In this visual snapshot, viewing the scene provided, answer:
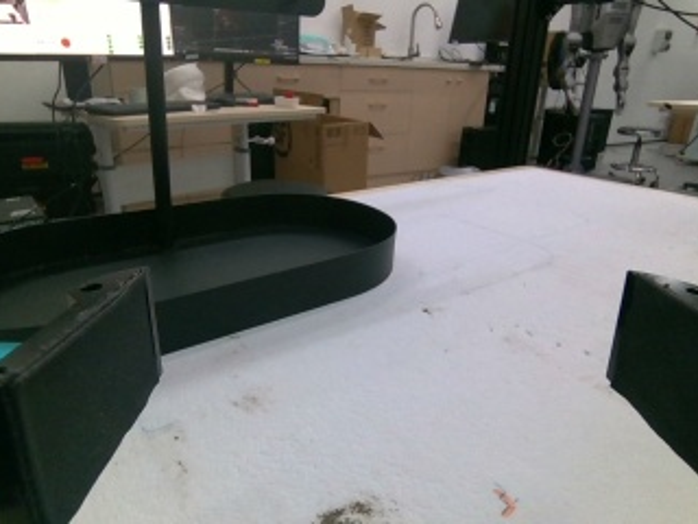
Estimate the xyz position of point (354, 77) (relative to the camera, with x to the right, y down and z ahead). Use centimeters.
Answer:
(3.0, -109.5, 280.9)

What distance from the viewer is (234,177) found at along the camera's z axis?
2100mm

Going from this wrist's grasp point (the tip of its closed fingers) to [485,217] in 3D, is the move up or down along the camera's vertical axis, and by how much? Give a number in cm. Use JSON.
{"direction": "up", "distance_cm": 5.3}

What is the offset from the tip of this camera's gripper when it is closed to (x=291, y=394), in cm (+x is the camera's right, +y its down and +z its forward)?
(-3.3, 5.2, 9.9)

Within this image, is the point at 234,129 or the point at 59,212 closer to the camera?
the point at 234,129

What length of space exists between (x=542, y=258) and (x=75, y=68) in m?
1.68

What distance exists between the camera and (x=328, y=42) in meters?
2.77

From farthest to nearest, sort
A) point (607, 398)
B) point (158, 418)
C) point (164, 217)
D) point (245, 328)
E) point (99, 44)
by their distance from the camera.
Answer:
point (99, 44)
point (164, 217)
point (245, 328)
point (607, 398)
point (158, 418)

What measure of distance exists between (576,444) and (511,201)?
0.39 m

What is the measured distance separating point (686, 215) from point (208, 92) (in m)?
1.89

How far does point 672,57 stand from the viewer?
146.36 inches

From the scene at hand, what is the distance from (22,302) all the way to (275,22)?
1864mm

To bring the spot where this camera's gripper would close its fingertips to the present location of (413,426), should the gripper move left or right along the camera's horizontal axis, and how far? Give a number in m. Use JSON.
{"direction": "right", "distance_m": 0.020}

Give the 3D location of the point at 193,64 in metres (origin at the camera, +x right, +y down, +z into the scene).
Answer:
(-0.576, -0.729, 1.726)

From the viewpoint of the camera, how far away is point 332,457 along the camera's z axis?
180mm

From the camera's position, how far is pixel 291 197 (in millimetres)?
415

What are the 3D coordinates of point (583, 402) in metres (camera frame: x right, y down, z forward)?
(0.105, 0.063, 0.215)

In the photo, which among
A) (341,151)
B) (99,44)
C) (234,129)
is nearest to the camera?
(99,44)

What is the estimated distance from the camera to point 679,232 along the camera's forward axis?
0.46 meters

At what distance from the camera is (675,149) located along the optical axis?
4.15 m

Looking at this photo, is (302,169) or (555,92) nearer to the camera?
(302,169)

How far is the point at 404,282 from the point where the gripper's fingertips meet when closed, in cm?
21.8

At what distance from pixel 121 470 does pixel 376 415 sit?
0.330 feet

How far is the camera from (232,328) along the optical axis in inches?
10.07

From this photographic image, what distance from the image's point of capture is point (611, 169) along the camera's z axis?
351.5 cm

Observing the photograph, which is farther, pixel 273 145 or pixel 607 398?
pixel 273 145

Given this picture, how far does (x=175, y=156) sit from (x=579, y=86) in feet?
9.97
